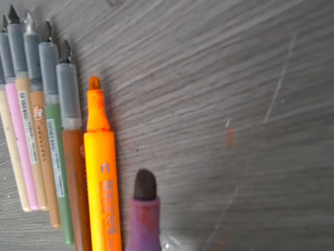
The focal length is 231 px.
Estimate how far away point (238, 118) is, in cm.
8.9
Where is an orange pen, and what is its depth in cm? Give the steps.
Pixel: (103, 201)
Endpoints: (88, 196), (118, 193)
Span in pixels = sqrt((118 - 88)^2 + (196 - 193)^2) = 30 px
Physical span ≈ 1.5 cm
Distance from the camera = focal length * physical span / span in pixels = 231 * 1.5 / 30 = 11.6 cm
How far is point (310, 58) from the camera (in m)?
0.08
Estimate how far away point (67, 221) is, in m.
0.14
